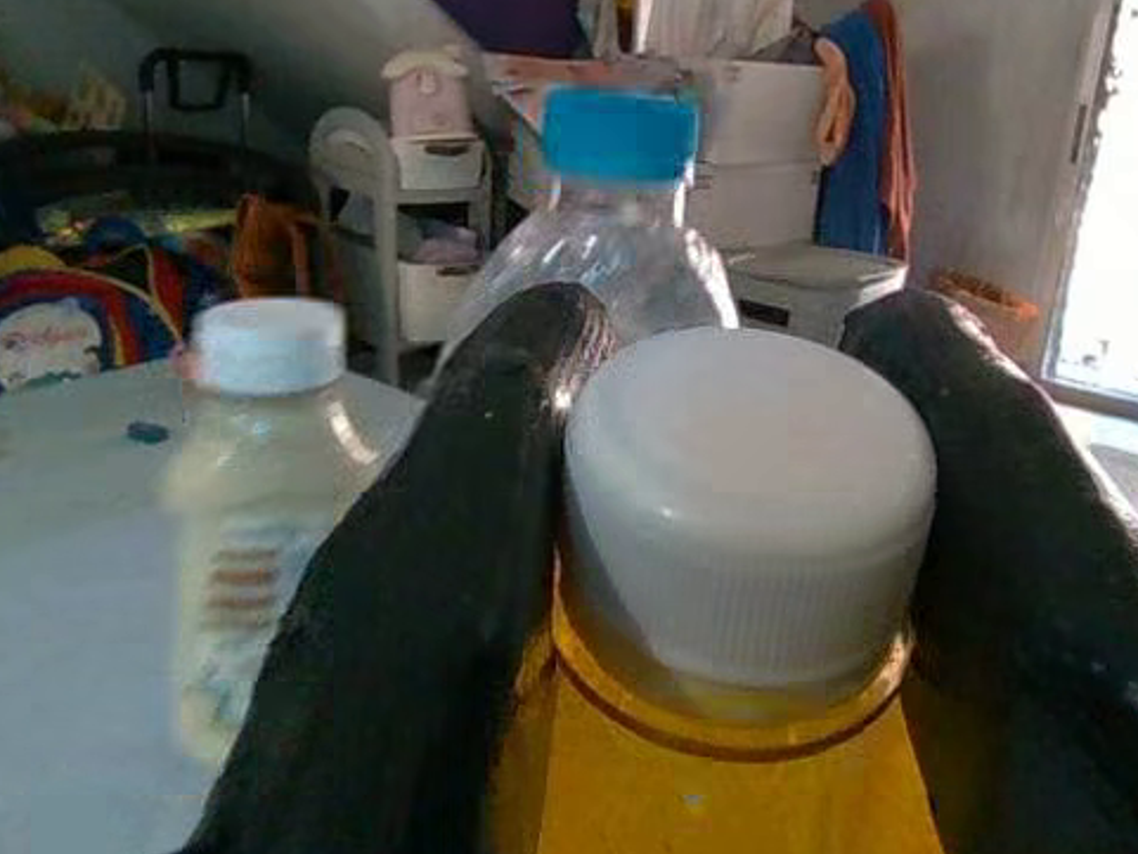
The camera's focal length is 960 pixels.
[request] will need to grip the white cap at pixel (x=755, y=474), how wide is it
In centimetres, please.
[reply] 2.5 cm
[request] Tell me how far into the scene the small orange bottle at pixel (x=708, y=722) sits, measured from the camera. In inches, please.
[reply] 2.6 in
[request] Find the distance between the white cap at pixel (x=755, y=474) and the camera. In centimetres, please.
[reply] 6.5 cm
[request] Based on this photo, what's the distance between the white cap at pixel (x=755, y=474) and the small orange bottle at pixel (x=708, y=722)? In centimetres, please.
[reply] 1.8 cm
